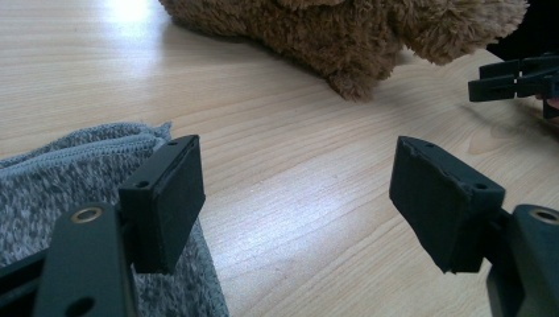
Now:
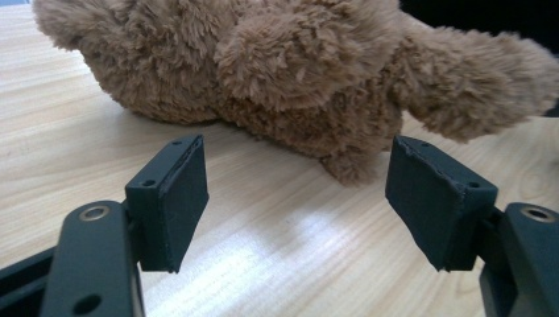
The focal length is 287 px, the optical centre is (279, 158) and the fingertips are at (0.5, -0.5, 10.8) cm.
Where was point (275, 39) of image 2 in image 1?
out of view
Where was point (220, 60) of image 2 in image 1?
out of view
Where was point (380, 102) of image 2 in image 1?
[381, 18]
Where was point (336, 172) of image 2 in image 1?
[339, 87]
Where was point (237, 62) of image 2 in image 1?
out of view
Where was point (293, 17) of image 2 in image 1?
out of view
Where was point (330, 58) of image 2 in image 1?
out of view
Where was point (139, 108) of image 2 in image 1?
[185, 12]
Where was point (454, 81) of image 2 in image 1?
[440, 3]
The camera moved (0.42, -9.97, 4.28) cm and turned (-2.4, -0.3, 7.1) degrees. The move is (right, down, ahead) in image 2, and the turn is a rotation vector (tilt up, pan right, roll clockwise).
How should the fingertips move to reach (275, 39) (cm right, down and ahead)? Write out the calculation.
Match in image 1: out of view, so can't triangulate
Depth: about 15.2 cm
Right of the camera = (x - centre x) * depth / focal length = (275 - 279) * 15.2 / 287 = -0.2 cm
Down from the camera = (y - centre y) * depth / focal length = (39 - 158) * 15.2 / 287 = -6.3 cm
From the fingertips = (right, down, depth) - fingertips = (-0.2, -6.3, 15.2) - (0.5, -0.5, 10.8) = (-0.7, -5.8, 4.4) cm
Would closing now pinch that exact spot? no
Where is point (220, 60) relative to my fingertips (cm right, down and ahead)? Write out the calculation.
Match in image 1: out of view, so can't triangulate
Depth: about 17.4 cm
Right of the camera = (x - centre x) * depth / focal length = (220 - 279) * 17.4 / 287 = -3.6 cm
Down from the camera = (y - centre y) * depth / focal length = (60 - 158) * 17.4 / 287 = -5.9 cm
From the fingertips = (right, down, depth) - fingertips = (-3.6, -5.9, 17.4) - (0.5, -0.5, 10.8) = (-4.1, -5.4, 6.6) cm
Would closing now pinch that exact spot? no
